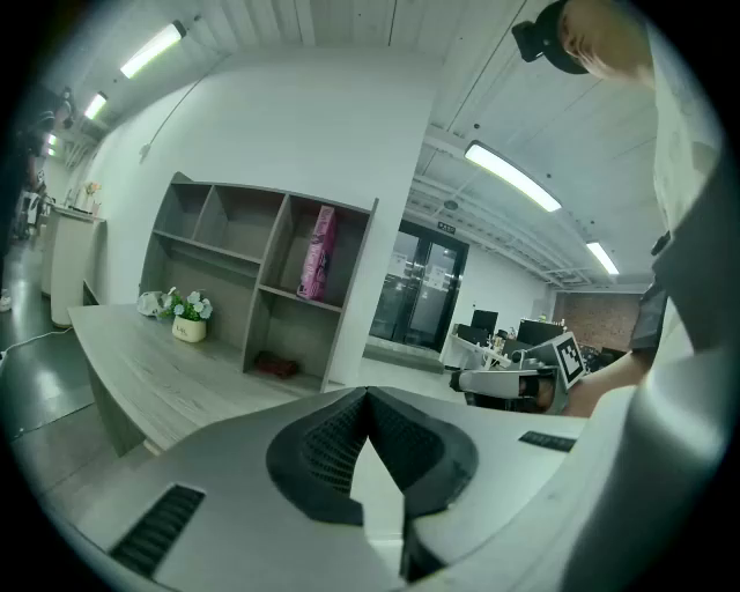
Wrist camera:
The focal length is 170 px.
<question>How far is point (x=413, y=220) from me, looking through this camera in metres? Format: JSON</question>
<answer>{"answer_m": 3.3}</answer>
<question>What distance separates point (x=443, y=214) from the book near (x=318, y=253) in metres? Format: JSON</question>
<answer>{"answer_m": 3.3}</answer>
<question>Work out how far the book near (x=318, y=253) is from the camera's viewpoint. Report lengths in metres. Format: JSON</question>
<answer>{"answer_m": 0.4}</answer>
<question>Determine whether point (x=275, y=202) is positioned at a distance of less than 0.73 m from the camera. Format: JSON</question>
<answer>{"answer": true}</answer>
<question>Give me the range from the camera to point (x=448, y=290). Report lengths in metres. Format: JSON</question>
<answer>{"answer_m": 3.4}</answer>
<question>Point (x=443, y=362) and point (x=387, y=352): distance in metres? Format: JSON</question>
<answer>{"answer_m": 1.3}</answer>
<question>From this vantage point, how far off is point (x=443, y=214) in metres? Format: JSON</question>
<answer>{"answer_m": 3.0}</answer>
